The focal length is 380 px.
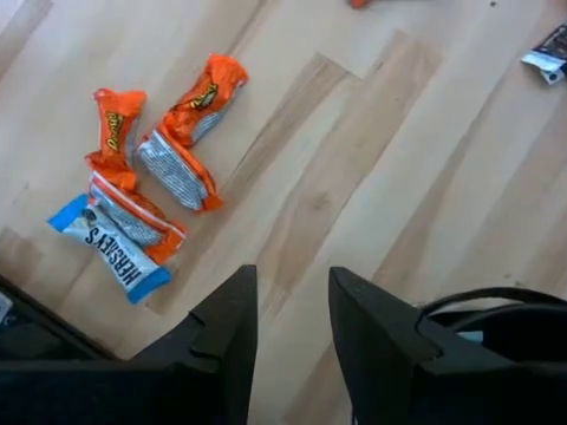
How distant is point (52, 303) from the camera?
0.920 feet

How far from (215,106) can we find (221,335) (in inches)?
9.33

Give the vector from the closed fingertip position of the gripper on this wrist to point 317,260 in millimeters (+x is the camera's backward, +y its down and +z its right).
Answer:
(-178, 16, 21)

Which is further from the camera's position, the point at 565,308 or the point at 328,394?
the point at 328,394

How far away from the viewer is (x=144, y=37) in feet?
0.966

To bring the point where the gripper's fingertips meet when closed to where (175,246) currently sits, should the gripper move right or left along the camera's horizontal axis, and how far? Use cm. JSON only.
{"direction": "left", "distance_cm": 8.4}

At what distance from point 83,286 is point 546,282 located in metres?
0.346

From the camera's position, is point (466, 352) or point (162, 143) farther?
point (162, 143)

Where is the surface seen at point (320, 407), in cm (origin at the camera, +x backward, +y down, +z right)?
(-28.2, 14.4, 2.7)

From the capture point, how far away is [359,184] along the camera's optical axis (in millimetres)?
292

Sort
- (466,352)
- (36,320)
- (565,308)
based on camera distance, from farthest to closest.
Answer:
(36,320), (565,308), (466,352)

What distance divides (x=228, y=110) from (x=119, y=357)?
8.07 inches

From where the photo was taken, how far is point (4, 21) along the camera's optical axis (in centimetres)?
29.2

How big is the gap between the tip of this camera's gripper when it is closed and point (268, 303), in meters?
0.183

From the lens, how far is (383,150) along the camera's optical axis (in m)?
0.294

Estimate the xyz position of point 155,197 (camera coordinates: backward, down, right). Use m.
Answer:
(-0.286, -0.011, -0.098)

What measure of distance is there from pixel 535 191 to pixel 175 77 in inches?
11.27

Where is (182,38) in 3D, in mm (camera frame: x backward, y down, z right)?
(-295, -136, -79)

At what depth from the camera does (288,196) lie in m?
0.290

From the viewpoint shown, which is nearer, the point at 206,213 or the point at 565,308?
the point at 565,308

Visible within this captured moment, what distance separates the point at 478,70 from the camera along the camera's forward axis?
0.984 feet

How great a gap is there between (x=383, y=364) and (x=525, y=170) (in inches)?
11.14

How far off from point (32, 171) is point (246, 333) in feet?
0.942

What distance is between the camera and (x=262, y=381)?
28.2 cm

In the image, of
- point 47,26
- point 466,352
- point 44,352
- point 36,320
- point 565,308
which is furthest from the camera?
point 47,26

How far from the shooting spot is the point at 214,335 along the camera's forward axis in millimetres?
65

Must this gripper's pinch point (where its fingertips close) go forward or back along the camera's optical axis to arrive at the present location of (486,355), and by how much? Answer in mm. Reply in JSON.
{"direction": "back", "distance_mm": 48}
